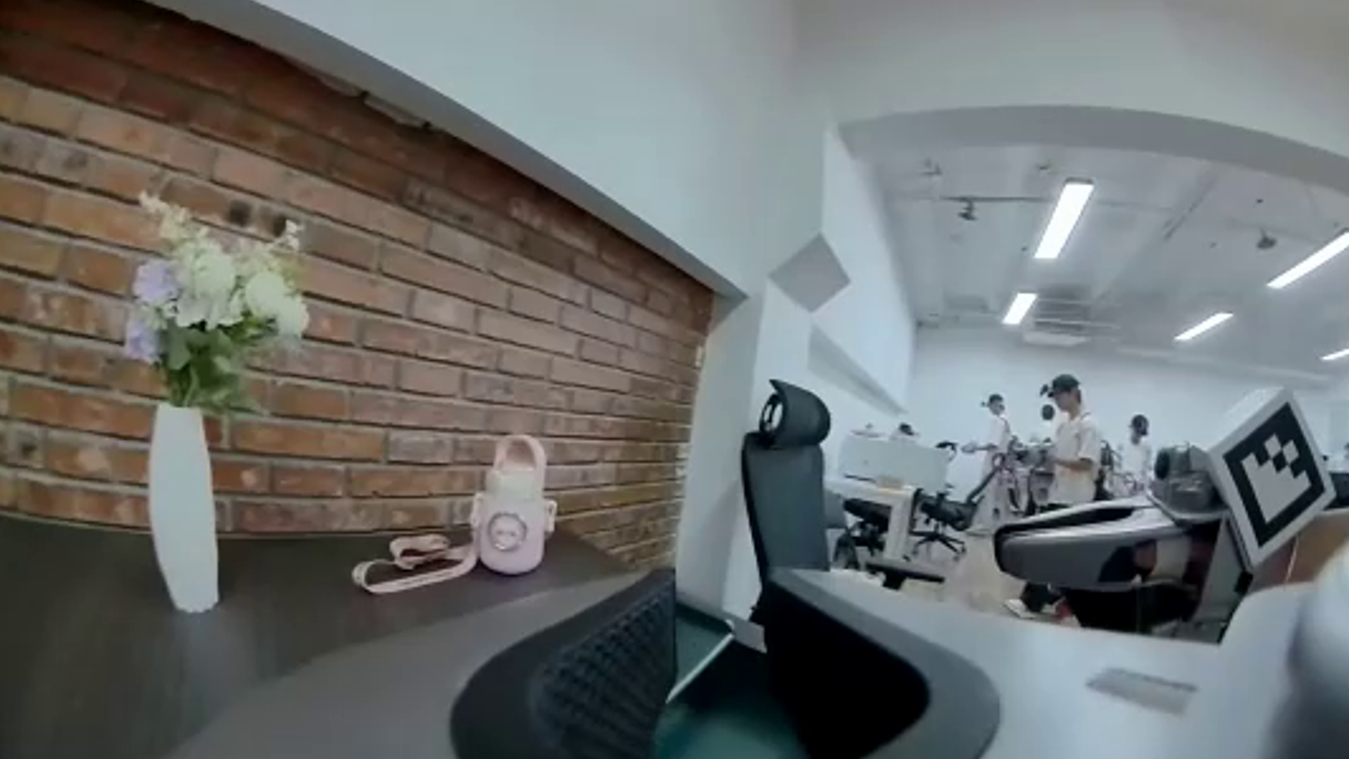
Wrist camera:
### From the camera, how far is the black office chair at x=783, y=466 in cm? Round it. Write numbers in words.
ninety-four centimetres

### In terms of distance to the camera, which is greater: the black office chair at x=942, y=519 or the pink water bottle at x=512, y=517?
the black office chair

